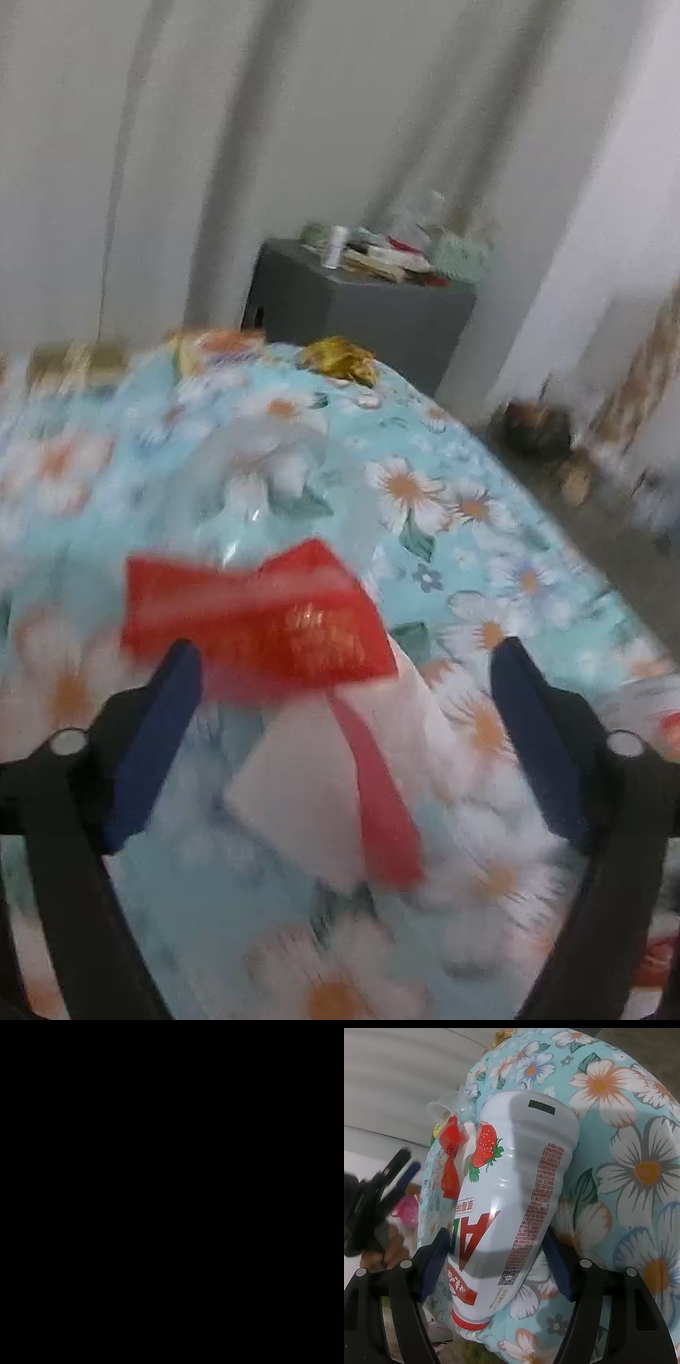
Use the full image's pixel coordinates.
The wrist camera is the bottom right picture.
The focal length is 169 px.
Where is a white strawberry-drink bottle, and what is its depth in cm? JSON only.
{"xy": [515, 1184], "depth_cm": 8.8}
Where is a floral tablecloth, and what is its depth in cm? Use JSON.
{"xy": [637, 1162], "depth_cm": 7.7}
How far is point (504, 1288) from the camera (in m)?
0.102
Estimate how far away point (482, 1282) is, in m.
0.097
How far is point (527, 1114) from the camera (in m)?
0.083
